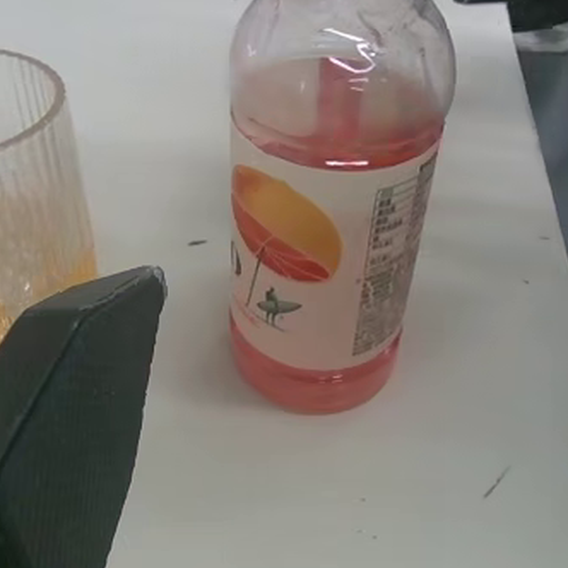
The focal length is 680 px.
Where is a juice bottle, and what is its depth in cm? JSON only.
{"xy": [343, 59], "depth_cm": 16.7}
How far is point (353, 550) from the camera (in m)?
0.20
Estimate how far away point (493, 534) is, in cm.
20.4
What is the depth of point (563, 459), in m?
0.23
